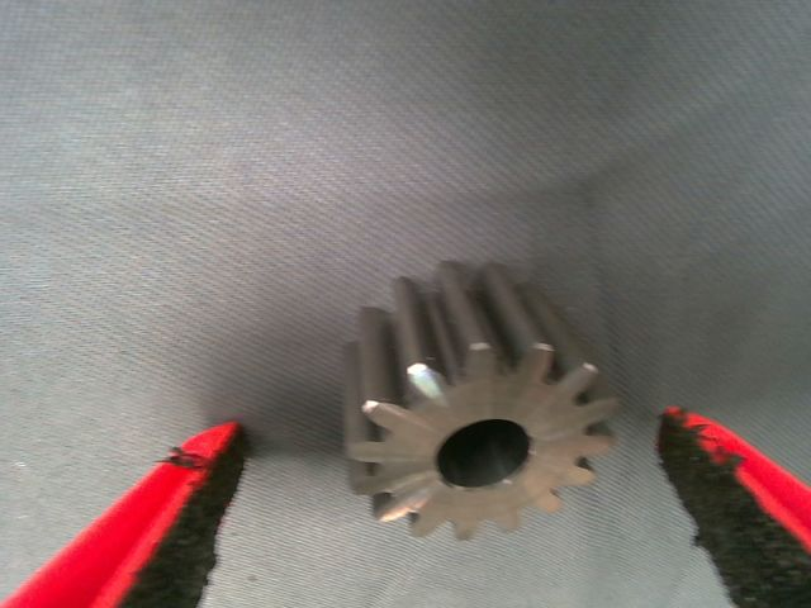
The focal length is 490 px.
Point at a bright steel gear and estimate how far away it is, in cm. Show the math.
Pixel: (449, 427)
Opposite edges: (353, 489), (564, 327)
Size in the image = √((564 - 353)² + (489 - 327)²) = 266 px
Real size ≈ 4.3 cm
Depth = focal length × real size / size in the image = 490 × 4.3 / 266 = 7.9 cm
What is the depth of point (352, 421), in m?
0.078
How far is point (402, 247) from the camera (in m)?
0.084
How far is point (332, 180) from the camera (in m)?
0.077
